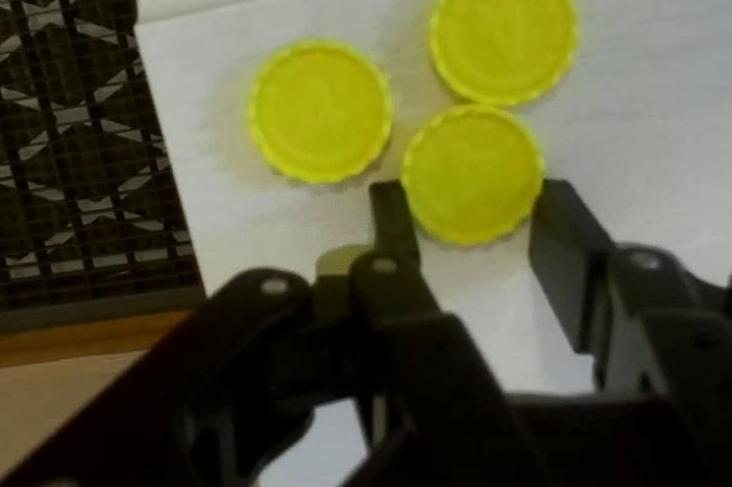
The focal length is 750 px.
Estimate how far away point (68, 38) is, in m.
0.834
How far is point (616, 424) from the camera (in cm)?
9.2
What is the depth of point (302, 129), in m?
0.167
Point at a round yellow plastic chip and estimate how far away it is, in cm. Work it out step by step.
Position in the image: (320, 97)
Opposite edges: (248, 111), (391, 111)
Apparent size = 391 − 248 = 143 px
Physical size ≈ 3.2 cm
Distance = focal length × physical size / apparent size = 750 × 3.2 / 143 = 16.8 cm
